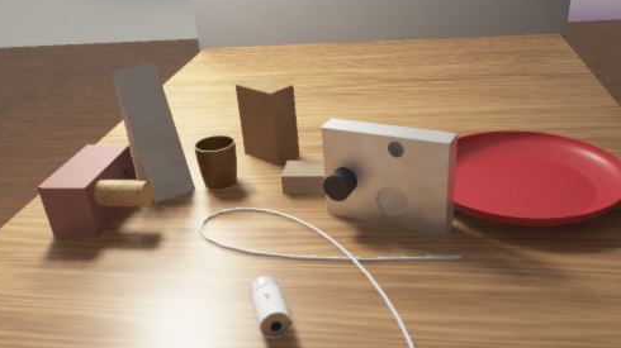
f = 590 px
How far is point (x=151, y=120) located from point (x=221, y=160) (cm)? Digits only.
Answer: 9.4
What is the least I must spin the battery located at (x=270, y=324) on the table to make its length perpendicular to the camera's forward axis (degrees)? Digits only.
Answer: 76
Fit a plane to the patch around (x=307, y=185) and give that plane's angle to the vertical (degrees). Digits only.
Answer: 0
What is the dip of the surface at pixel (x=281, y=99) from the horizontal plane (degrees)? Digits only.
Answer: 90
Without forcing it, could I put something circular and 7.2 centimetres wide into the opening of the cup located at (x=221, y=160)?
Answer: No.
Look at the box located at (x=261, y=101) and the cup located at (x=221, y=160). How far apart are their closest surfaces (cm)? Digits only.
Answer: 4.7
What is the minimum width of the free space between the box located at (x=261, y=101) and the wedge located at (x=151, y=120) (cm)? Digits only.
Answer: 9.2
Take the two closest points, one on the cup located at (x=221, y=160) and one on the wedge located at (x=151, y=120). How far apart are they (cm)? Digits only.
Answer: 1.1
